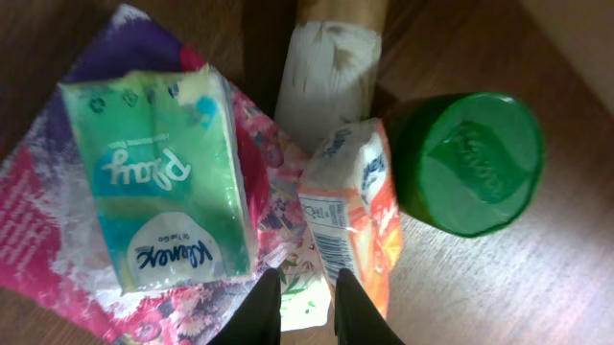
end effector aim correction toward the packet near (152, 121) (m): 0.049 left and 0.044 up
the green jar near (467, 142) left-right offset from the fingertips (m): 0.070 right
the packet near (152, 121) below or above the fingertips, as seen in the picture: above
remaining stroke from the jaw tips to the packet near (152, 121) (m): 0.026
